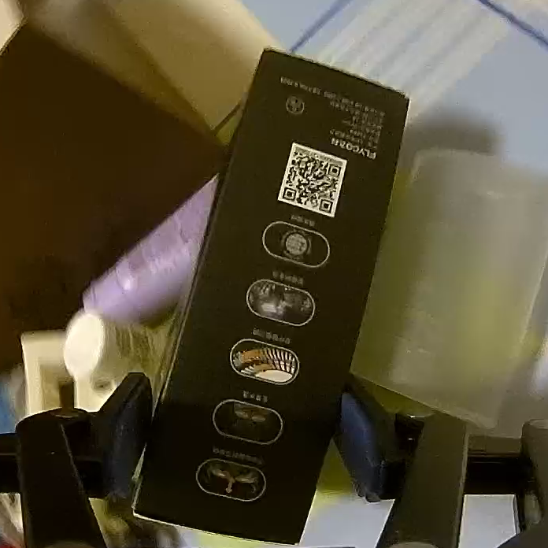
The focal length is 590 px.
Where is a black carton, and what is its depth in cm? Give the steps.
Position in the image: (274, 311)
Endpoints: (193, 278), (360, 323)
Size in the image = sqrt((360 - 193)**2 + (323 - 278)**2) = 173 px
Real size ~ 3.9 cm
Distance = focal length * real size / size in the image = 590 * 3.9 / 173 = 13.3 cm
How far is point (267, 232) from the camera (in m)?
0.13
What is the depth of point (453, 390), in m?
0.18
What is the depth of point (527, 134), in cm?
19.1
